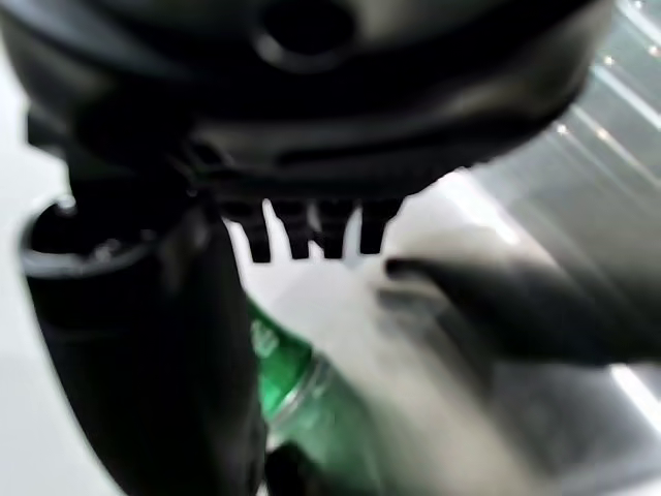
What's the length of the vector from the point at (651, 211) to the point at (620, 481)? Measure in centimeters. 15.0 cm.
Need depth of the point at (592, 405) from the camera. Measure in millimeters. 171 mm.
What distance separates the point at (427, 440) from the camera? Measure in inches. 7.1 in.
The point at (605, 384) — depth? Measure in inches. 6.8 in.
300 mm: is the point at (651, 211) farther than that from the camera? No.
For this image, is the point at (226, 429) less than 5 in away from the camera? Yes.
